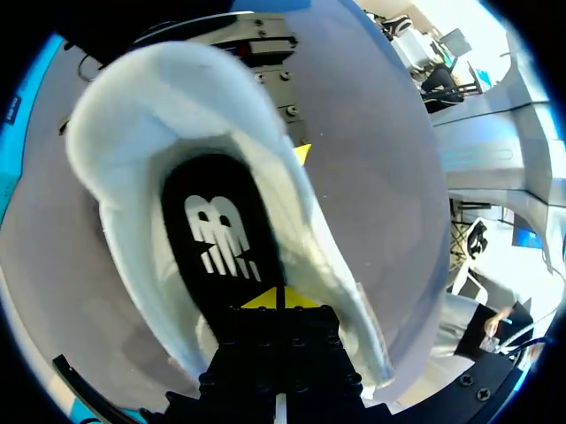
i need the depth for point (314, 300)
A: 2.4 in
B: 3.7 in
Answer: B
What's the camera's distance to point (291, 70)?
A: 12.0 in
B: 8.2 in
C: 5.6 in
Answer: C
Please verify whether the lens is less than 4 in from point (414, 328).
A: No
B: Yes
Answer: A
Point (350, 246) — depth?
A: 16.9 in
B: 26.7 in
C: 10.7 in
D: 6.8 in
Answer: D
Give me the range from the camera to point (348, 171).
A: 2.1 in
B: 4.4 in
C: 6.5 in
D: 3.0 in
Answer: C
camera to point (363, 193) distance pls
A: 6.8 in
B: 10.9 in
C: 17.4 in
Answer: A
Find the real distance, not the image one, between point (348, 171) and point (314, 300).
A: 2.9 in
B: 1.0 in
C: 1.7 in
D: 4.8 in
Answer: D
